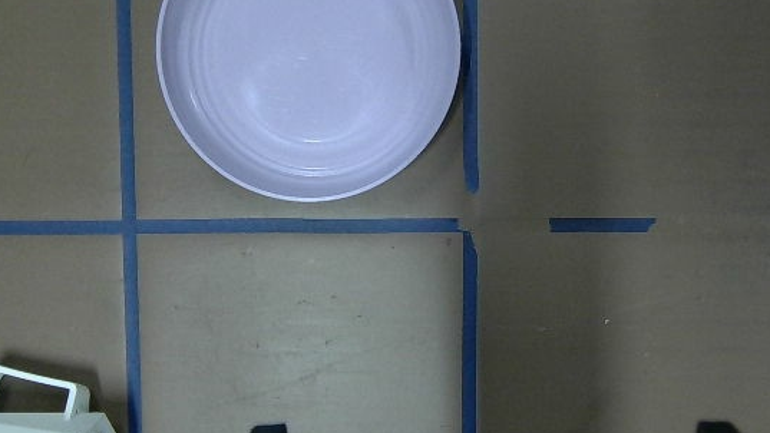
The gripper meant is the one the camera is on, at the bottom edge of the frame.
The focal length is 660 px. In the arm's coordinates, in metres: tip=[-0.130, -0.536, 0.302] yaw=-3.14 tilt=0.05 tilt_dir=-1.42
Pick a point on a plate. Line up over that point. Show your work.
Plate: at (307, 27)
Going straight down, the gripper lands at: (465, 246)
Gap right in the image ≈ -0.107 m
Gap up in the image ≈ 0.152 m
Image right, in the arm's axes = (cos(yaw), sin(yaw)) = (cos(-3.14), sin(-3.14)) = (-1.000, -0.002)
Image up, in the arm's axes = (-sin(yaw), cos(yaw)) = (0.002, -1.000)
Move = gap right × image right + gap up × image up = -0.107 × (-1.000, -0.002) + 0.152 × (0.002, -1.000) = (0.107, -0.152) m
New position = tip + move = (-0.130, -0.536) + (0.107, -0.152) = (-0.023, -0.688) m
Distance to move = √(0.107² + (-0.152)²) = 0.186 m
Already lined up (within 0.02 m)? 0.186 ≥ 0.02, so no
